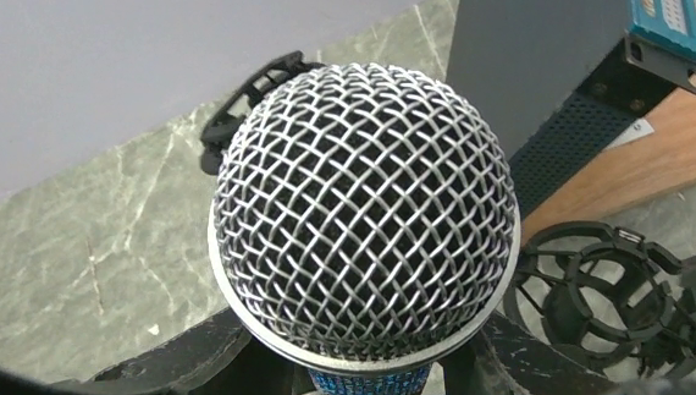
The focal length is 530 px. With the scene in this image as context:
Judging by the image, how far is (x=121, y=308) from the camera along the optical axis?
1.827 feet

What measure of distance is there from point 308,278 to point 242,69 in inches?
25.55

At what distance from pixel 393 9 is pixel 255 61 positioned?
20.1cm

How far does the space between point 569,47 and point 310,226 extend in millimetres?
263

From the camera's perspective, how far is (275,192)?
8.4 cm

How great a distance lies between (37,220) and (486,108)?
0.538 metres

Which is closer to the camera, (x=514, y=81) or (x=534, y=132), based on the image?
(x=534, y=132)

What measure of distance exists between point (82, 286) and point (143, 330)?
0.098 m

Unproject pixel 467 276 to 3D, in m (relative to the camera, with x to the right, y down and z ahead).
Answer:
(0.020, 0.013, 0.086)

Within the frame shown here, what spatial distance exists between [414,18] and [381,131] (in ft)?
2.219

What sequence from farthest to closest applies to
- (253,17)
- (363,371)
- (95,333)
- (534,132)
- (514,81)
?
(253,17) > (95,333) > (514,81) > (534,132) > (363,371)

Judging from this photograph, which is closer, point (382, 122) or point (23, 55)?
point (382, 122)

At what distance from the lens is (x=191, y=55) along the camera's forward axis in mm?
652

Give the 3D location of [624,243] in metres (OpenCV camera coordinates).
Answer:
(0.143, 0.024, 0.259)

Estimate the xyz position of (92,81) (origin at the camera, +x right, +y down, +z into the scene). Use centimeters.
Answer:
(-28.6, -13.0, 62.5)

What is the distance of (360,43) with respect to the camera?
0.708m

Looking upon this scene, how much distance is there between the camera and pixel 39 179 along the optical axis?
0.684m

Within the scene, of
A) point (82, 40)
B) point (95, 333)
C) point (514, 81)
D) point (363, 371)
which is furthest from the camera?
point (82, 40)

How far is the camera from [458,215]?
0.084 metres

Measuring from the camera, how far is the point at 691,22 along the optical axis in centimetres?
24.7

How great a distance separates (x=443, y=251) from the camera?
0.082 metres

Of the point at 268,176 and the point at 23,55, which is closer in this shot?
the point at 268,176

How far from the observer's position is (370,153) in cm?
8.2
